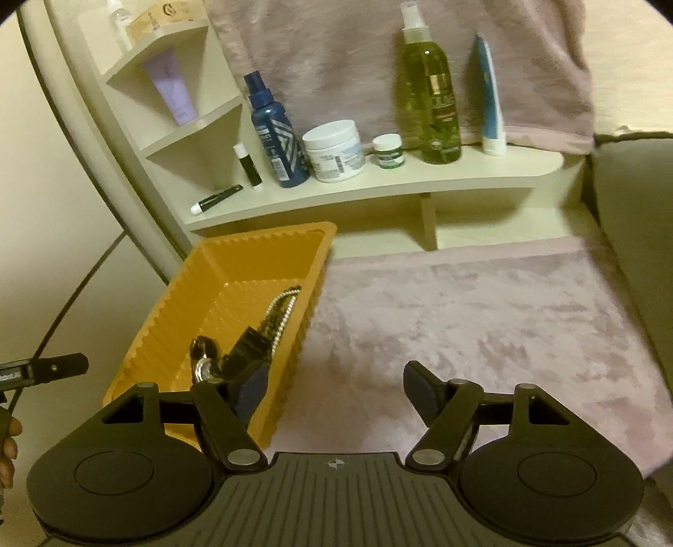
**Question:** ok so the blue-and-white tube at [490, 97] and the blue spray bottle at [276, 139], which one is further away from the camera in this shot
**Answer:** the blue spray bottle

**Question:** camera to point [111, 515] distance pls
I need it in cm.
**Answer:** around 3.2 cm

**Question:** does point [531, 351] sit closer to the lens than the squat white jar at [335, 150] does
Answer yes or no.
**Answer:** yes

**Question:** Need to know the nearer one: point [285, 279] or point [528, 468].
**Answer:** point [528, 468]

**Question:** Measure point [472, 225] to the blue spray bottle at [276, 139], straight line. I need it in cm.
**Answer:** around 27.2 cm

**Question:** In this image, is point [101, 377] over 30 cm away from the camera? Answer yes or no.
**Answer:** yes

